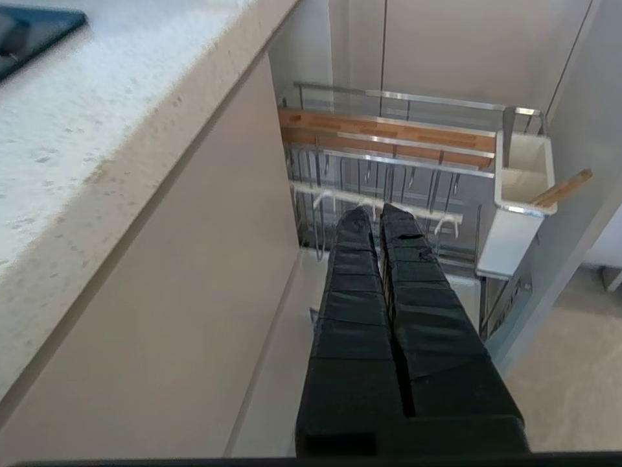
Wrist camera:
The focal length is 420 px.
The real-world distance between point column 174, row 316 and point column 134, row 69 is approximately 6.5 inches.
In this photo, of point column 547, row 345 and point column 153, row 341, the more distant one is point column 547, row 345.
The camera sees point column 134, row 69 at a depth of 9.8 inches.
